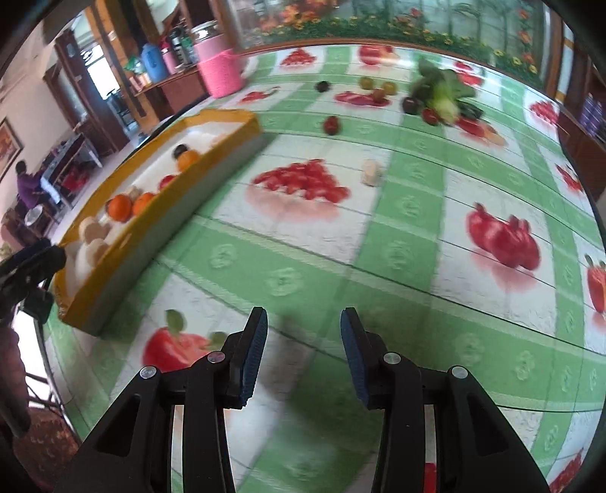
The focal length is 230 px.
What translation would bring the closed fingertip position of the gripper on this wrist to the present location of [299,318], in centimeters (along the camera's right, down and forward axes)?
(-0.2, 0.5, 1.4)

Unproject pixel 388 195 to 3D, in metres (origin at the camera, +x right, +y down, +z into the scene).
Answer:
(0.073, -0.048, 0.182)

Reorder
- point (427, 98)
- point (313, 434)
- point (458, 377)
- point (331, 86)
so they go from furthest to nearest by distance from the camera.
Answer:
point (331, 86) → point (427, 98) → point (313, 434) → point (458, 377)

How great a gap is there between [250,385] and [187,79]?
165.4cm

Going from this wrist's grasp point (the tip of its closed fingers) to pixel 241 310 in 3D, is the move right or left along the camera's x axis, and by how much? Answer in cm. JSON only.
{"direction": "left", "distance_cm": 4.2}

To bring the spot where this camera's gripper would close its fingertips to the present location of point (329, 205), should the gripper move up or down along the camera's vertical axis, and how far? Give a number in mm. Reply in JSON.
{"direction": "up", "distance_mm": 75}

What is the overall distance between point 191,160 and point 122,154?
11.480 feet

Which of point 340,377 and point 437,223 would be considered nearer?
point 340,377

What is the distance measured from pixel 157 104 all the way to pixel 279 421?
2.331m

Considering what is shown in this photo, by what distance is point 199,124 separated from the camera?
0.951 ft

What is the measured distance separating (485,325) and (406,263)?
0.246ft

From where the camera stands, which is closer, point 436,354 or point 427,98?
point 436,354

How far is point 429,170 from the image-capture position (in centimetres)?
19.1

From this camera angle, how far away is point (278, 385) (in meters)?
0.122

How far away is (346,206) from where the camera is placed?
183 mm

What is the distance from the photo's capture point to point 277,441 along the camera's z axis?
104 mm

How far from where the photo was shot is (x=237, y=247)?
18.0cm

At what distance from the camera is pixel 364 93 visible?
0.301m

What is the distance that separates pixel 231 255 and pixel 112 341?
0.147 m

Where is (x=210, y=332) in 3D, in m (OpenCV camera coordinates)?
(-0.063, 0.055, 0.146)

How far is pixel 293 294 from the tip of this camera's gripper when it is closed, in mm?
26

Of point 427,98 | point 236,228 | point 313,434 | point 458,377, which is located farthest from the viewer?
point 427,98

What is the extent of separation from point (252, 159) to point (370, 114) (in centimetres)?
16.6

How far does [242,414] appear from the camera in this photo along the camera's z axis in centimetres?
11.5

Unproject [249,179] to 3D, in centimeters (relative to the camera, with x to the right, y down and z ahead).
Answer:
(-5.2, -7.3, 22.1)

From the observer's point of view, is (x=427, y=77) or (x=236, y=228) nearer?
(x=236, y=228)

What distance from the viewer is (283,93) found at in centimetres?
34.0
